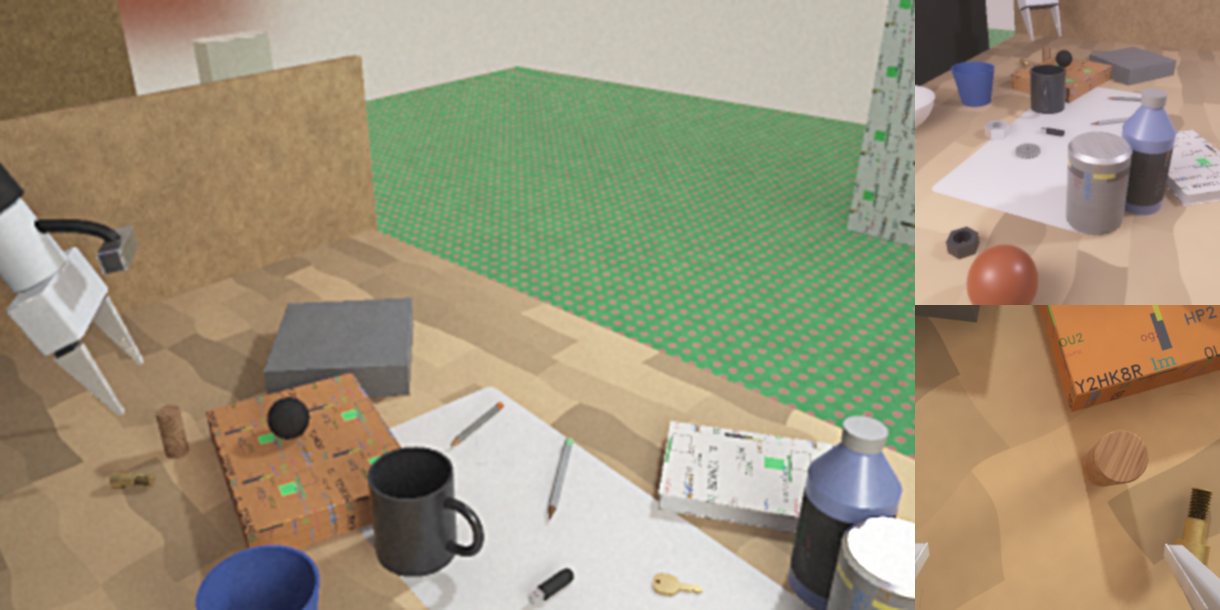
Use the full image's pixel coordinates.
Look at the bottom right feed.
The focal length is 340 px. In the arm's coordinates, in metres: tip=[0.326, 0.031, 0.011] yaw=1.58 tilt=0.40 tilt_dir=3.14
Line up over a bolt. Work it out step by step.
Bolt: at (1197, 525)
Where the gripper would land: (1045, 532)
Gap right in the image ≈ 0.084 m
Gap up in the image ≈ 0.005 m
Image right, in the arm's axes = (cos(yaw), sin(yaw)) = (cos(1.58), sin(1.58)) = (-0.009, 1.000)
Image up, in the arm's axes = (-sin(yaw), cos(yaw)) = (-1.000, -0.009)
Move = gap right · image right + gap up · image up = 0.084 · (-0.009, 1.000) + 0.005 · (-1.000, -0.009) = (-0.006, 0.084) m
Target = tip + move = (0.326, 0.031) + (-0.006, 0.084) = (0.320, 0.115) m
Distance to move = √((-0.006)² + 0.084²) = 0.084 m
Lined up before the move (within 0.02 m)? 0.084 ≥ 0.02, so no
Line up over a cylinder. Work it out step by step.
Cylinder: at (1116, 459)
Where the gripper would land: (1045, 532)
Gap right in the image ≈ 0.032 m
Gap up in the image ≈ 0.039 m
Image right, in the arm's axes = (cos(yaw), sin(yaw)) = (cos(1.58), sin(1.58)) = (-0.009, 1.000)
Image up, in the arm's axes = (-sin(yaw), cos(yaw)) = (-1.000, -0.009)
Move = gap right · image right + gap up · image up = 0.032 · (-0.009, 1.000) + 0.039 · (-1.000, -0.009) = (-0.039, 0.032) m
Target = tip + move = (0.326, 0.031) + (-0.039, 0.032) = (0.287, 0.063) m
Distance to move = √((-0.039)² + 0.032²) = 0.050 m
Lined up before the move (within 0.02 m)? 0.050 ≥ 0.02, so no
